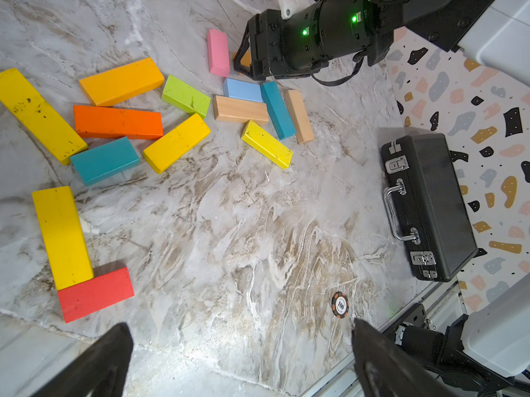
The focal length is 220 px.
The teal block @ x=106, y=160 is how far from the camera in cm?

24.4 centimeters from the camera.

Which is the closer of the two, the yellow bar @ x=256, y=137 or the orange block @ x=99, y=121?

The orange block.

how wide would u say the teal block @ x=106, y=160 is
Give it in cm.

Approximately 3.3 centimeters.

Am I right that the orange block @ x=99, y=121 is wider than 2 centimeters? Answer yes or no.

Yes

